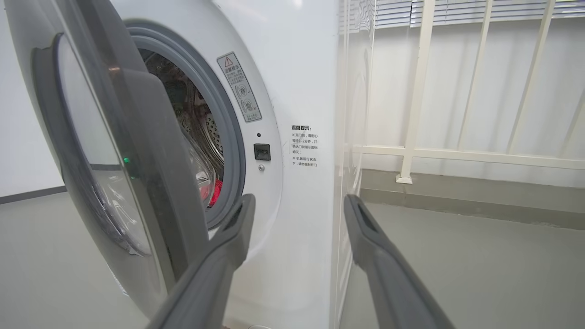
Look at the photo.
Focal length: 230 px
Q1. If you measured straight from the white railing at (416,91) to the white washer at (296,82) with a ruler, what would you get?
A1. ~888 millimetres

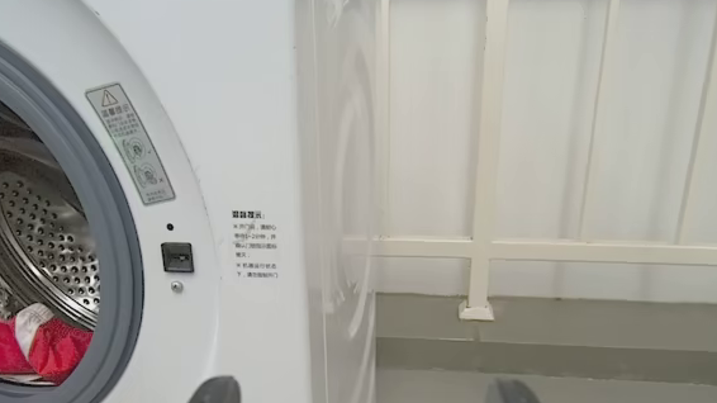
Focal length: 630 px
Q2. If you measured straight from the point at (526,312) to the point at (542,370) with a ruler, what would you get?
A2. ~173 millimetres

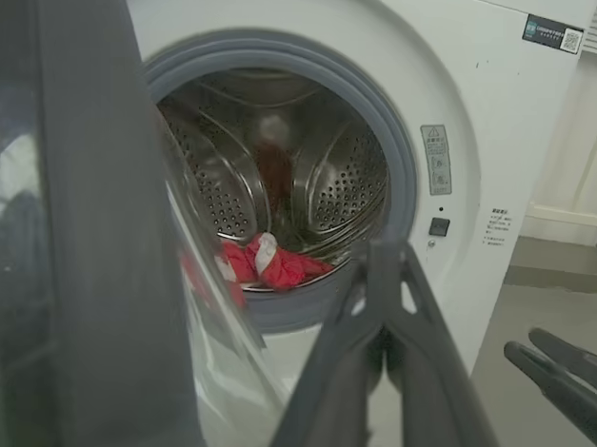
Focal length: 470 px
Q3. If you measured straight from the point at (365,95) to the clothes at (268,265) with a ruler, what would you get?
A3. ~256 millimetres

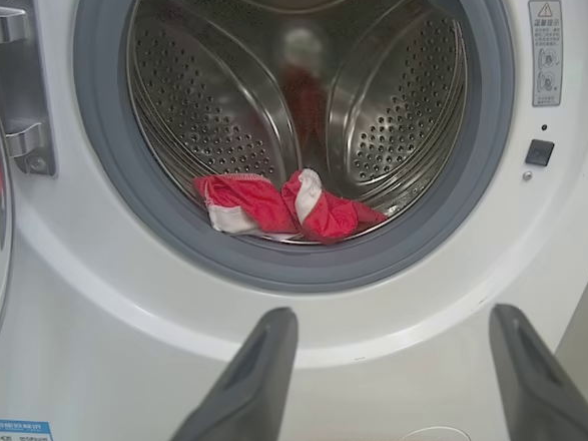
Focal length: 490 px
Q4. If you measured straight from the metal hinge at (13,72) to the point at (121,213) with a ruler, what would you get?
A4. ~125 millimetres

